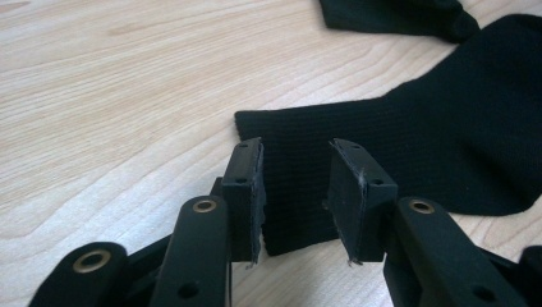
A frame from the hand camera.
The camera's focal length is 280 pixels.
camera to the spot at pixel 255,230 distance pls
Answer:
About 8.1 centimeters from the camera.
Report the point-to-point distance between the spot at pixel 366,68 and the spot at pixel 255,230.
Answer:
Roughly 15.0 centimeters.
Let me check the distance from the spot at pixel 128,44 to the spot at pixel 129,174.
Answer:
Best guess: 9.4 centimeters.
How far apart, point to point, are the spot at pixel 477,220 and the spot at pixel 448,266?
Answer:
Around 11.7 centimeters, point to point.
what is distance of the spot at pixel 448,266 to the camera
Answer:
The spot at pixel 448,266 sits about 5.2 centimeters away.
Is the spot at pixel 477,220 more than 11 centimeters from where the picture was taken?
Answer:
Yes.
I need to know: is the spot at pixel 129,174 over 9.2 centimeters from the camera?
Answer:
Yes.
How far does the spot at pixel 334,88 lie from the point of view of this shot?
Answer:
17.6 centimeters from the camera.
